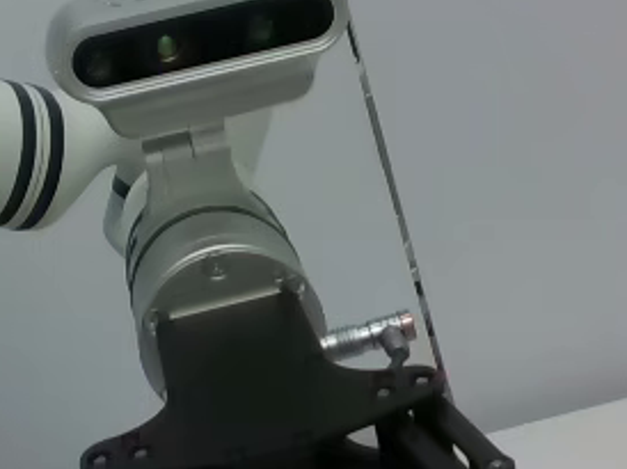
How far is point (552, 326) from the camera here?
2.891 ft

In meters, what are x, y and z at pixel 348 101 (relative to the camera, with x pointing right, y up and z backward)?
(0.022, 0.081, -0.845)

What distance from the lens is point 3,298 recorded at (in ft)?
2.75

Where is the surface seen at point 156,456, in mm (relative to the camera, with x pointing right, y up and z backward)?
(-45, -64, -395)

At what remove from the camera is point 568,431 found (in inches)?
33.68

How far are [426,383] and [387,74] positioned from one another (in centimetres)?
45.7

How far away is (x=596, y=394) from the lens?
0.89 metres

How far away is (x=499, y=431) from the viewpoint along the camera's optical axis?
2.919 ft

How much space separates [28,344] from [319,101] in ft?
0.77

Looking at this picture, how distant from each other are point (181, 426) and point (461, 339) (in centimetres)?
49.8

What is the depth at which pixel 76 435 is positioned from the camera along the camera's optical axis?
2.818ft

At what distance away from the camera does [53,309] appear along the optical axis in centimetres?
84.3

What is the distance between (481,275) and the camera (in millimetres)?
872

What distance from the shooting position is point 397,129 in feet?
2.79

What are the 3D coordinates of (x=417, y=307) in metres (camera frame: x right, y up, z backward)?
(0.064, -0.046, -0.871)

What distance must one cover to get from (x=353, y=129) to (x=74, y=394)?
239 millimetres
